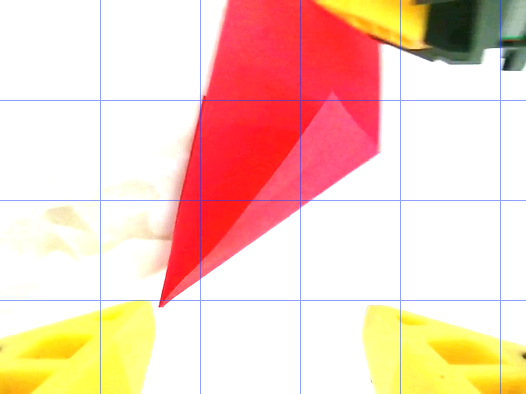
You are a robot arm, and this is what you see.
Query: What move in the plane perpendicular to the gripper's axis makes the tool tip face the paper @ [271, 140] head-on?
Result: 0.5 centimeters right, then 2.9 centimeters up.
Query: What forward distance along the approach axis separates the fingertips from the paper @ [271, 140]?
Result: 8.5 centimeters.
